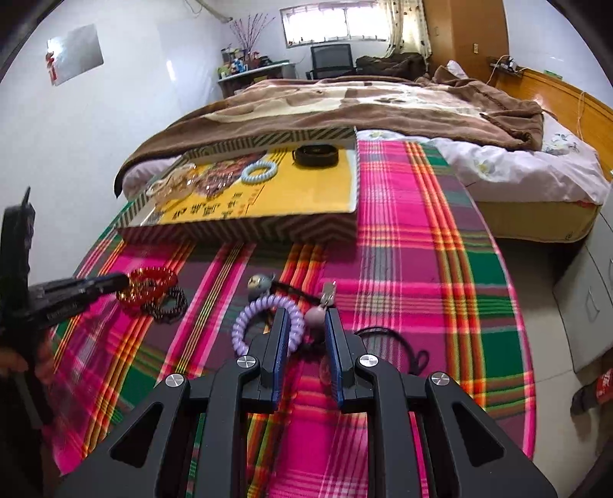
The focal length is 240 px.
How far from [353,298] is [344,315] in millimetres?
15

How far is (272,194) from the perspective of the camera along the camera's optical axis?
0.904 ft

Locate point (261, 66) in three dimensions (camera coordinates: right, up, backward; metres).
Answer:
(-0.477, 2.076, -1.913)

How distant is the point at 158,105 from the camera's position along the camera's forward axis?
4.111 ft

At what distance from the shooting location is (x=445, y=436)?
0.041 meters

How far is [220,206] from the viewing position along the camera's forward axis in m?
0.278

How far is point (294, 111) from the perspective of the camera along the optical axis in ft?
2.464

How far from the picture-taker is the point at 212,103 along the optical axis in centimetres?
85.5

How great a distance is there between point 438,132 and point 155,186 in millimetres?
691

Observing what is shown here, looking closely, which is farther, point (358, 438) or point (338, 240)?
point (338, 240)

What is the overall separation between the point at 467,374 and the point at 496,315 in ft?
0.180

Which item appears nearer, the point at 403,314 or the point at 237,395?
the point at 237,395

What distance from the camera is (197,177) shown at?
347 millimetres

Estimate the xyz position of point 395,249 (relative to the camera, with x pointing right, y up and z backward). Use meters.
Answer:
(0.078, 0.007, -0.193)

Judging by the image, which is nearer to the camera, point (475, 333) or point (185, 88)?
point (475, 333)

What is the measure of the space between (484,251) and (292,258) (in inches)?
7.12

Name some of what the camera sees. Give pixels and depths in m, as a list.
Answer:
- lilac bead (315,317): 0.147 m

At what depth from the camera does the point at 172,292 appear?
0.647ft
